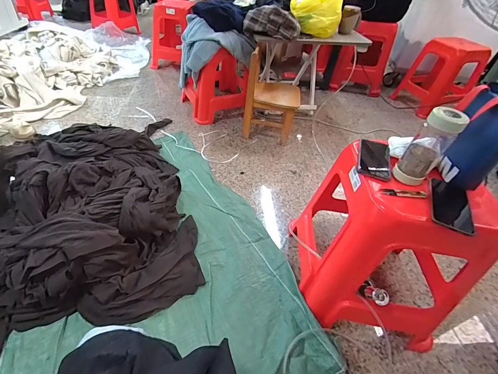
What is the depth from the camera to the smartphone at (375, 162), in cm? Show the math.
Opposite edges: (374, 140), (374, 178)
Actual size parallel to the image plane ≈ 10.3 cm
Apparent size = 178 - 140 = 38 px
Focal length ≈ 270 px
Depth = focal length * actual size / apparent size = 270 * 10.3 / 38 = 73.2 cm
